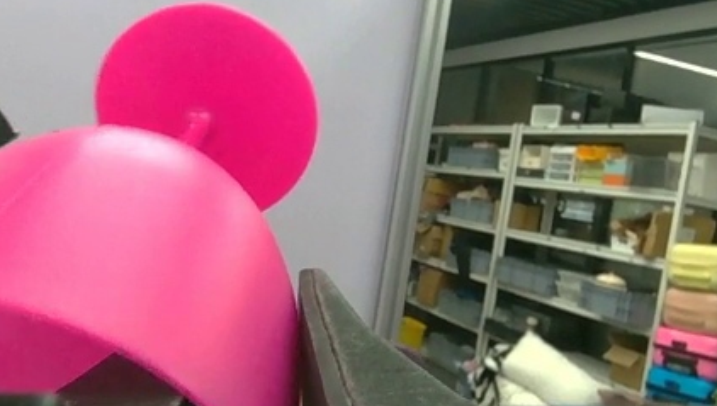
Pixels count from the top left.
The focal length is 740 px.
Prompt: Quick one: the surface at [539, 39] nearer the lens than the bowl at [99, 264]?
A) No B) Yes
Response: A

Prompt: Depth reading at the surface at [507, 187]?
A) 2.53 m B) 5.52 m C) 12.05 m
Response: B

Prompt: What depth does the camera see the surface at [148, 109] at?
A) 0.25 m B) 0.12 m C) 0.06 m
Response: A

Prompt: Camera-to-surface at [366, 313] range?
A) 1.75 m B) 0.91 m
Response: B

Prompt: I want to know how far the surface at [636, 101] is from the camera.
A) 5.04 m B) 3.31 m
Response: A

